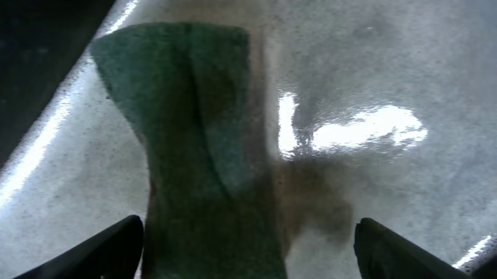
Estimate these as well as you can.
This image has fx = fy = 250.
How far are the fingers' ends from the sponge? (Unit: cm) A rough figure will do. 6
